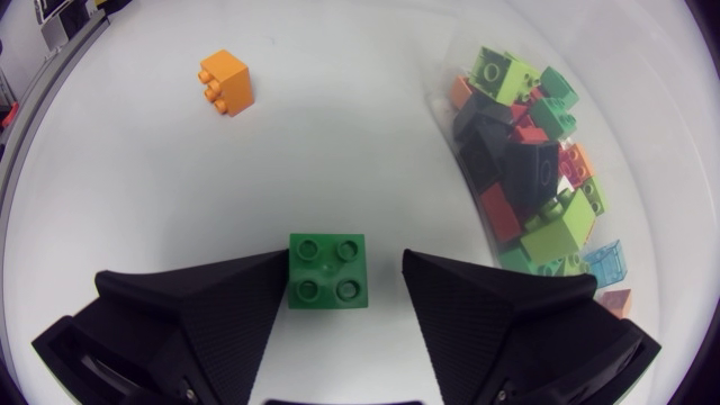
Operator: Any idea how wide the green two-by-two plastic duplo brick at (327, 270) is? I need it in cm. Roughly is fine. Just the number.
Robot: 3
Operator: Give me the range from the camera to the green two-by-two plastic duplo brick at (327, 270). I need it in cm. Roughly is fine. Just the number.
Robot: 10
